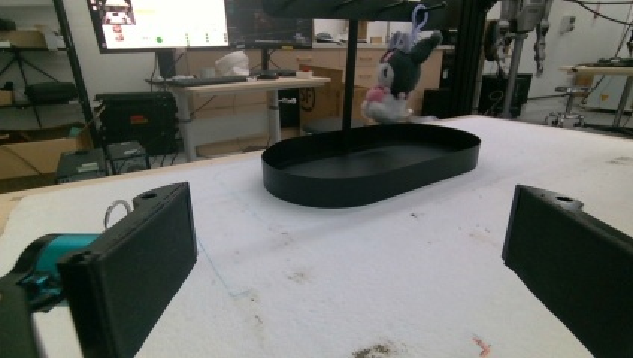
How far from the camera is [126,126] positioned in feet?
7.684

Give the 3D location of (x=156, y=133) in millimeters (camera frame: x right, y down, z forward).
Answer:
(-1216, -345, 2440)

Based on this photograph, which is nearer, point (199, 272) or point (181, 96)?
point (199, 272)

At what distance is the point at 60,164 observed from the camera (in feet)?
4.270

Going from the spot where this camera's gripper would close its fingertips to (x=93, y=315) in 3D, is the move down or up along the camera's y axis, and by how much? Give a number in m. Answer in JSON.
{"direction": "down", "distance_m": 0.016}

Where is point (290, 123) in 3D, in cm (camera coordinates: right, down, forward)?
(-21.4, -45.2, 261.8)

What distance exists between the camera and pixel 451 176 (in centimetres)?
36.8

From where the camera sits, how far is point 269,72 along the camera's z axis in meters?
1.837

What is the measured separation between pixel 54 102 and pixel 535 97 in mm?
4771

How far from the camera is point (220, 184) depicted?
35.8 cm

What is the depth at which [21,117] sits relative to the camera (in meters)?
2.292

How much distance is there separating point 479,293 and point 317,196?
0.152 meters

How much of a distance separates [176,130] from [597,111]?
4.817m

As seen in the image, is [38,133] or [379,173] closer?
[379,173]

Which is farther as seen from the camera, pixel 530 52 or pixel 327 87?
pixel 530 52

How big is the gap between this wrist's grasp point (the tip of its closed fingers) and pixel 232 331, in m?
0.106

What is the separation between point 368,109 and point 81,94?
239.9 cm

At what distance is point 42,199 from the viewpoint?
0.329 m

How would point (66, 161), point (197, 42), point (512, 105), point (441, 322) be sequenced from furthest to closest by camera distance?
1. point (512, 105)
2. point (197, 42)
3. point (66, 161)
4. point (441, 322)

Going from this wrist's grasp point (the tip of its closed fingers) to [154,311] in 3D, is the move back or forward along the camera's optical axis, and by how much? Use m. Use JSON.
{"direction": "back", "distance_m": 0.042}

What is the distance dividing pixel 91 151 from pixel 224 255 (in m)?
1.590

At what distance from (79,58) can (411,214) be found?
290.6 centimetres

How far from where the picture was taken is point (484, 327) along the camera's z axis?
171mm

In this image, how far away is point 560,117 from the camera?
3.378 meters

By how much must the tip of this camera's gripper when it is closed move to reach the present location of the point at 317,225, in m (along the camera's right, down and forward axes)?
(-0.009, 0.032, 0.158)

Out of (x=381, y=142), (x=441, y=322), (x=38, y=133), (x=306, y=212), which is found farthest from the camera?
(x=38, y=133)

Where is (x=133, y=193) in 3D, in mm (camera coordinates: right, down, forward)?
(-192, 15, 338)
